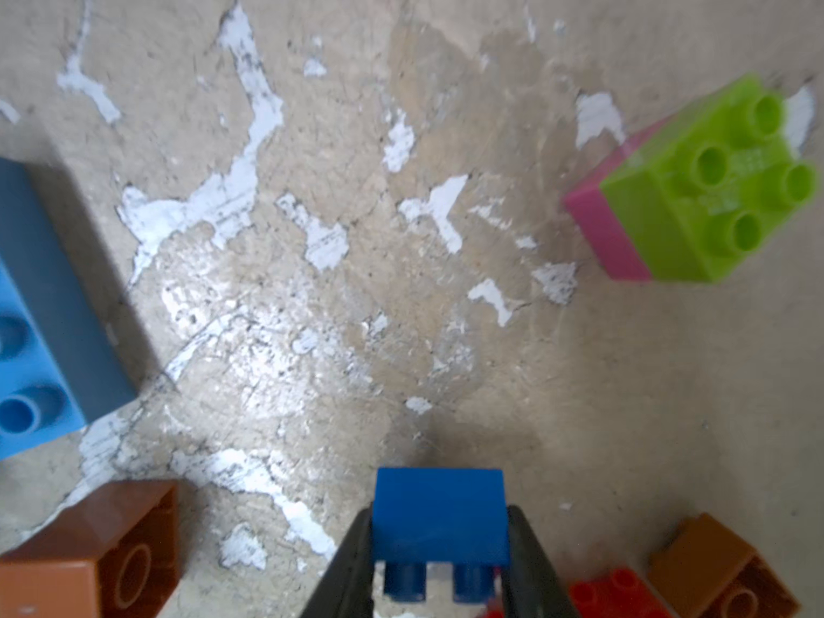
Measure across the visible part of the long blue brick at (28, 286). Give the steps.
Physical size ≈ 6.4 cm
Edge pixels: (28, 173), (28, 449)
Size in the image = 449 − 173 = 276 px
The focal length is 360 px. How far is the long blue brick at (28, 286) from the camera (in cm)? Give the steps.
Distance = focal length × physical size / size in the image = 360 × 6.4 / 276 = 8.3 cm
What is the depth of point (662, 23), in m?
0.114
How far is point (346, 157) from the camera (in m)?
0.104
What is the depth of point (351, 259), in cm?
10.8
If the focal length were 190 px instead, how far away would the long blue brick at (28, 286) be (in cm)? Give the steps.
Distance = focal length × physical size / size in the image = 190 × 6.4 / 276 = 4.4 cm
